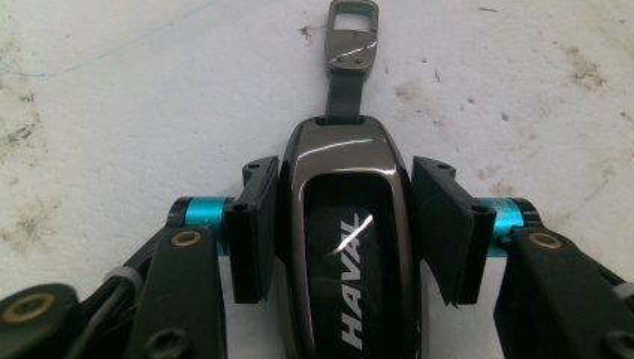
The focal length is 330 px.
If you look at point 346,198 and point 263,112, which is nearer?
point 346,198

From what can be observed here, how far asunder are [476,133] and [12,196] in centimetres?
16.8

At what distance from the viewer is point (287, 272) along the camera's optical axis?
0.09 metres

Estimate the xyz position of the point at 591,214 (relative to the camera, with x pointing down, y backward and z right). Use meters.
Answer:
(0.012, -0.111, 0.094)

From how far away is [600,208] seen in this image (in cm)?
11.2

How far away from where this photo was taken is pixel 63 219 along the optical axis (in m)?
0.11

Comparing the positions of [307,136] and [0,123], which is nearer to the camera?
[307,136]

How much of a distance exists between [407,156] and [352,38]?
0.161ft

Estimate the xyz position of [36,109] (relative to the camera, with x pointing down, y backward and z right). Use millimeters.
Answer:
(-27, -126, -110)

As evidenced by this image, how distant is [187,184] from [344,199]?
5.8cm

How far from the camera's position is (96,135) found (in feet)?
0.40

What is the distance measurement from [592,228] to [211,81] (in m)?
0.15

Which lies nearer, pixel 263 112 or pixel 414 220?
pixel 414 220

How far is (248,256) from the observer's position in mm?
74

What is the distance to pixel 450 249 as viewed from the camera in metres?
0.08

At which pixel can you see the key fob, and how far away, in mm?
[347, 247], 88 mm

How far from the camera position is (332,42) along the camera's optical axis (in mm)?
121

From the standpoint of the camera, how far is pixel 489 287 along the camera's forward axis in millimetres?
91
